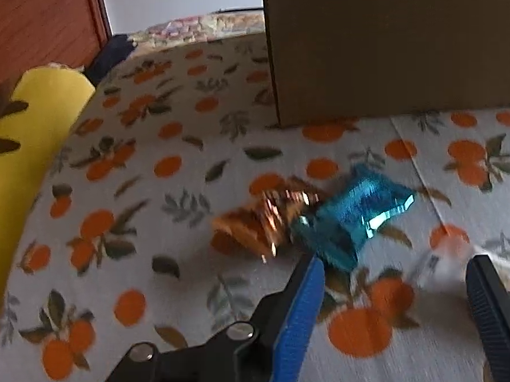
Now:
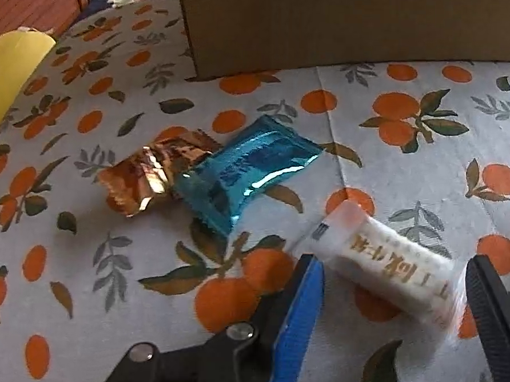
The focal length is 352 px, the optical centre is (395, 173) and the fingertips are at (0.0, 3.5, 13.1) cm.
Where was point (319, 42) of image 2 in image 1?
[389, 94]
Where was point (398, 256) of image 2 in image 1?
[503, 276]
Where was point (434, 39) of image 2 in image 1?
[485, 87]
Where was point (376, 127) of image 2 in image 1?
[455, 170]
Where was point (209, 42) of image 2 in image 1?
[293, 95]
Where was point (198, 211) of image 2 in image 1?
[319, 252]
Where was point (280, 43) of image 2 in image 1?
[356, 96]
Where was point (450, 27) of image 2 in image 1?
[498, 76]
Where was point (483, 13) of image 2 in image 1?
out of view
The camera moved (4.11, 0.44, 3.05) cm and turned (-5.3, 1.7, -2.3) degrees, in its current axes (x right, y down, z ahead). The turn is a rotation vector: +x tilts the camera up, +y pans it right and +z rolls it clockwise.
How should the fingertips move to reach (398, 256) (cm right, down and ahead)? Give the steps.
Match in image 1: (503, 276)
Lens distortion: too large to triangulate
Depth ≈ 12.2 cm
Right of the camera = (x - centre x) × depth / focal length = (398 - 395) × 12.2 / 352 = 0.1 cm
Down from the camera = (y - centre y) × depth / focal length = (256 - 173) × 12.2 / 352 = 2.9 cm
From the fingertips = (right, down, depth) - fingertips = (0.1, 2.9, 12.2) - (0.0, 3.5, 13.1) = (0.1, -0.6, -0.9) cm
Between the fingers? yes
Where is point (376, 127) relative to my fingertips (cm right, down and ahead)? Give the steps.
Match in image 1: (455, 170)
Lens distortion: small
With the camera's turn undone = (455, 170) rotated by (5.3, -1.7, 2.3) degrees = (445, 140)
Parallax in x = 445 - 376 = 69 px
Pixels from centre = 445 - 395 = 50 px
Depth = (focal length × move right - pixels from centre × move ahead) / parallax = (352 × 4.11 - 50 × 3.05) / 69 = (1446.72 - 152.5) / 69 = 1294.22 / 69 = 18.8 cm
Right of the camera = (x - centre x) × depth / focal length = (376 - 395) × 18.8 / 352 = -1.0 cm
Down from the camera = (y - centre y) × depth / focal length = (127 - 173) × 18.8 / 352 = -2.5 cm
From the fingertips = (right, down, depth) - fingertips = (-1.0, -2.5, 18.8) - (0.0, 3.5, 13.1) = (-1.0, -6.0, 5.7) cm
Between the fingers? no
